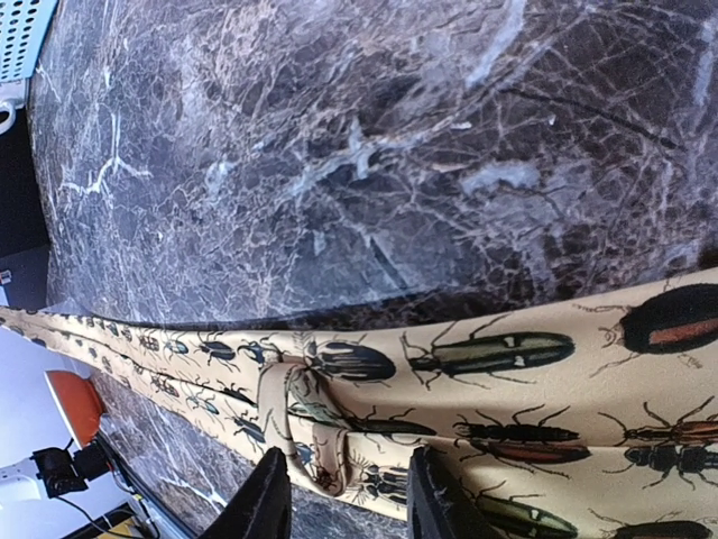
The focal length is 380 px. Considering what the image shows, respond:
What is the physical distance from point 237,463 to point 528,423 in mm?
156

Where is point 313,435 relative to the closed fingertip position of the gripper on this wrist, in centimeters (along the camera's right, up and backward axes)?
(-1.0, 0.4, -1.0)

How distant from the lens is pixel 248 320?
127 millimetres

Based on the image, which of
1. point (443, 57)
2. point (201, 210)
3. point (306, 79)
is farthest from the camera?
point (201, 210)

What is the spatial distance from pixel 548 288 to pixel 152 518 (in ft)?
2.30

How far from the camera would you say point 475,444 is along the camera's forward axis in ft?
0.26

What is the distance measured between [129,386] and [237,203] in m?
0.23

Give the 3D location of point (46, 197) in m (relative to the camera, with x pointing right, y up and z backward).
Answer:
(-0.341, 0.082, -0.336)

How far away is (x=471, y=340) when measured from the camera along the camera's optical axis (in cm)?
7.3

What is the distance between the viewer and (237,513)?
0.204 feet

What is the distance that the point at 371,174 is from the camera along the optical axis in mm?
82

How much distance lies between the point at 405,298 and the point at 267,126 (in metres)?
0.06

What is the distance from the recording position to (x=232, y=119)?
105mm

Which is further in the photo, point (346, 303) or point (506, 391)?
point (346, 303)

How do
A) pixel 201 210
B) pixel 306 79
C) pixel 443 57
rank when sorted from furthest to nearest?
pixel 201 210
pixel 306 79
pixel 443 57

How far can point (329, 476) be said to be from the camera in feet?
0.34

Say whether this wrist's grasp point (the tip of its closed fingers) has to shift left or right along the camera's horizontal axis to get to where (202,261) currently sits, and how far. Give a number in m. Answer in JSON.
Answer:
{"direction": "left", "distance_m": 0.055}

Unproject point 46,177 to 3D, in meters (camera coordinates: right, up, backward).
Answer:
(-0.324, 0.099, -0.316)

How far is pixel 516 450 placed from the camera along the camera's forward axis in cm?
7.2

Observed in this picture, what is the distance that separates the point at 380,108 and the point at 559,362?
62 mm

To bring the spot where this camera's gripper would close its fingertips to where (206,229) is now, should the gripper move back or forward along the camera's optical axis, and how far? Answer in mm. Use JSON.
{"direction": "forward", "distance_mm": 34}

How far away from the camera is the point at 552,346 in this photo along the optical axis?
0.06 metres

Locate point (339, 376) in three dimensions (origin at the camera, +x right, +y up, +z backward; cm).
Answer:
(-0.2, -2.8, -9.7)

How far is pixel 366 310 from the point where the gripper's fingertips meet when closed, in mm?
42

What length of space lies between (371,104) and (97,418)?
20.93 inches

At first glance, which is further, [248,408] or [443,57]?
[248,408]
